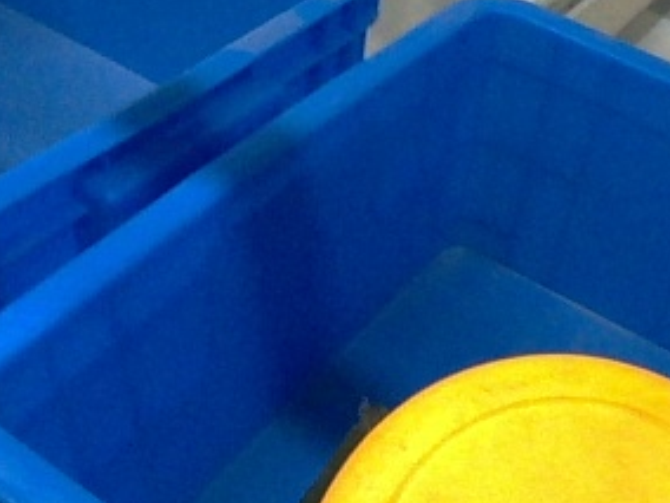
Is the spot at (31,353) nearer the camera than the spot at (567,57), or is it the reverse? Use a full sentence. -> Weighing the spot at (31,353) against the spot at (567,57) for camera distance, the nearer is the spot at (31,353).
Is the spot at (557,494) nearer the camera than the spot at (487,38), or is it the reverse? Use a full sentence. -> Weighing the spot at (557,494) against the spot at (487,38) for camera distance, the nearer is the spot at (557,494).
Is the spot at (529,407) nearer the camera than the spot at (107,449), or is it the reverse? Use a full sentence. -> Weighing the spot at (529,407) against the spot at (107,449) for camera distance, the nearer is the spot at (529,407).
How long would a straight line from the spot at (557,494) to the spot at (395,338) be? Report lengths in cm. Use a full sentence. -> Going straight from the spot at (557,494) to the spot at (395,338) covers 43.3 centimetres.
